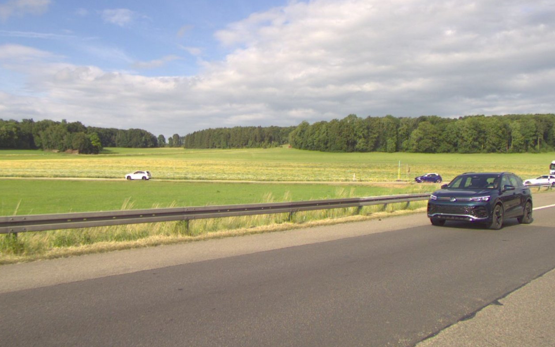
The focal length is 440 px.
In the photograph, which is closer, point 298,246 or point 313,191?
point 298,246

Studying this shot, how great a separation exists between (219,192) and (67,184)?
28.7 m

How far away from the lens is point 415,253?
8.81 meters

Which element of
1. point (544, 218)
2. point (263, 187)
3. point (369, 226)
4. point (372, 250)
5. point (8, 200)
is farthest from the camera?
point (263, 187)

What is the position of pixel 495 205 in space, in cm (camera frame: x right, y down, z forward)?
(599, 85, 1317)

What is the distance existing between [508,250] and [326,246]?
11.7 feet

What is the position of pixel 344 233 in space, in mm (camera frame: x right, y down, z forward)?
(1693, 1501, 11738)

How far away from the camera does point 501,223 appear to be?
44.5ft

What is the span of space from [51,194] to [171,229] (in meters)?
41.7

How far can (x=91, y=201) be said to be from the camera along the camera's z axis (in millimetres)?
38707

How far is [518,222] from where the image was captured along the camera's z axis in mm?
15192

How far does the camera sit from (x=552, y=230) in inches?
511

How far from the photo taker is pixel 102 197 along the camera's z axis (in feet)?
143

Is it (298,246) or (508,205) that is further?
(508,205)

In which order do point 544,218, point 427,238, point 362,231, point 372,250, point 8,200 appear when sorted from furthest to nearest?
point 8,200 → point 544,218 → point 362,231 → point 427,238 → point 372,250

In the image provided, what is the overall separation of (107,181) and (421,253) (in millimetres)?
70806

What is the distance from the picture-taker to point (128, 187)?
193 feet

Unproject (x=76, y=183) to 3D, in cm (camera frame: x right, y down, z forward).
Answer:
(-3286, 157, 6780)

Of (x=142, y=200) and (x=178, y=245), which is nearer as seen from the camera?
(x=178, y=245)

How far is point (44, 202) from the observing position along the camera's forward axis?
36.2 m

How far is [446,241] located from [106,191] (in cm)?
4716

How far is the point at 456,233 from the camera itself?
1191 centimetres

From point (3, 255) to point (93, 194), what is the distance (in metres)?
42.6
